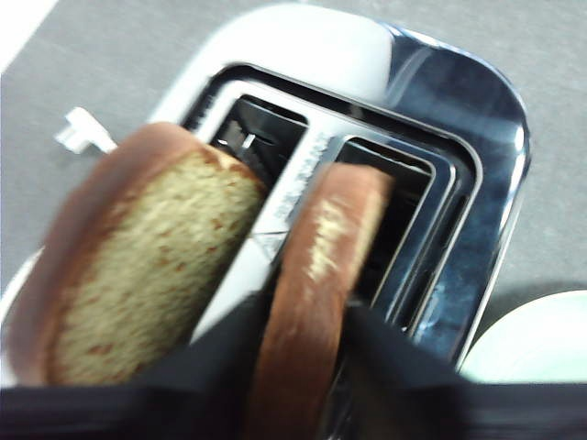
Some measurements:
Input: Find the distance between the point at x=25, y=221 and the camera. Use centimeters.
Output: 41.4 cm
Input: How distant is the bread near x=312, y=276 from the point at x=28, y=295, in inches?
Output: 3.5 in
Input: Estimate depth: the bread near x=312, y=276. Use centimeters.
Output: 10.7 cm
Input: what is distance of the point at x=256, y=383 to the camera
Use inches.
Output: 4.0 in
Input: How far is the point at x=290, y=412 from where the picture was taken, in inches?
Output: 3.9 in
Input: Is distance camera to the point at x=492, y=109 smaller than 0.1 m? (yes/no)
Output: No
